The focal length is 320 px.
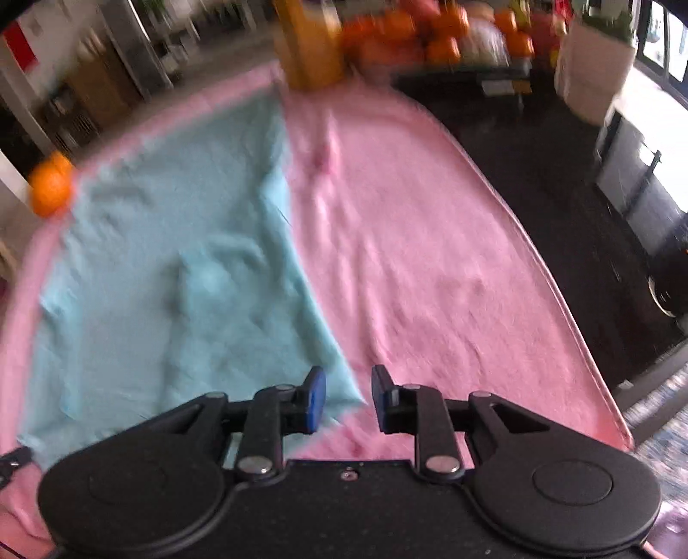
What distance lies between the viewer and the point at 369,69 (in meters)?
0.323

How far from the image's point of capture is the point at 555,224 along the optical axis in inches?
8.26

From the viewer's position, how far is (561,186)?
0.743 feet

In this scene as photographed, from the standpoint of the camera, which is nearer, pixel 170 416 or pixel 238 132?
pixel 170 416

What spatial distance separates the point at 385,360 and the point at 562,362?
113 mm

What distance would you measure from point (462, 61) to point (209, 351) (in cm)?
40.6

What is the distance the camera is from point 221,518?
40 millimetres

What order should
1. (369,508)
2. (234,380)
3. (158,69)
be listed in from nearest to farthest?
(369,508) → (234,380) → (158,69)

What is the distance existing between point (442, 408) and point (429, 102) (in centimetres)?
34.3

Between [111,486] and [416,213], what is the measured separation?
9.32 inches

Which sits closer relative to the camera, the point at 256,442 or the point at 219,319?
the point at 256,442

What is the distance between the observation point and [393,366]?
7.20 inches

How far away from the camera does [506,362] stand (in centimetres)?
17.2

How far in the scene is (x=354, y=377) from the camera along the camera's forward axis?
0.183m

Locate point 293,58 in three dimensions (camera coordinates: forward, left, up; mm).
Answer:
(320, 74, 306)

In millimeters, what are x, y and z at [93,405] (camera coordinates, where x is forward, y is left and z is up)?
(198, 223, -93)

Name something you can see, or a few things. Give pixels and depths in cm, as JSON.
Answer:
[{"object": "tall orange bottle", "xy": [308, 43], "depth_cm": 29.6}, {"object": "pink cloth", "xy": [430, 280], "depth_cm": 20.5}]

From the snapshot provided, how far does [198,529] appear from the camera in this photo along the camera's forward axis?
3.7 cm
